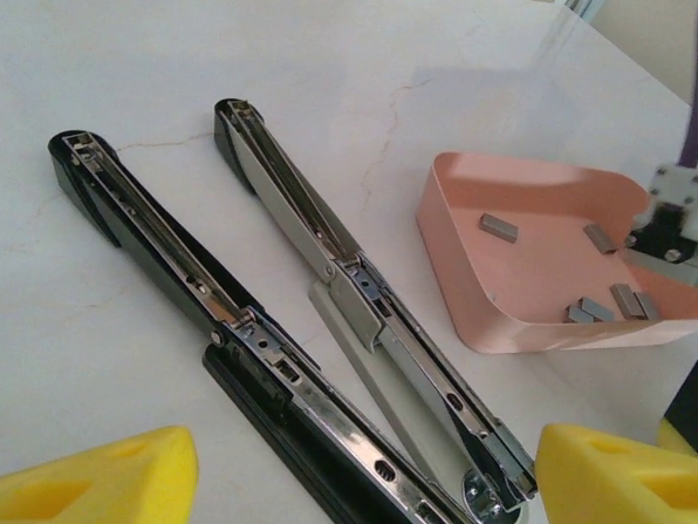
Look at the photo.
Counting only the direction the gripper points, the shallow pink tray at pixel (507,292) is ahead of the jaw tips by 190 mm.
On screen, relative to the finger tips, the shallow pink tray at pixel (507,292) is higher.
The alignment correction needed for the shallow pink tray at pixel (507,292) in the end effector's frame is 91 mm right and 63 mm down.
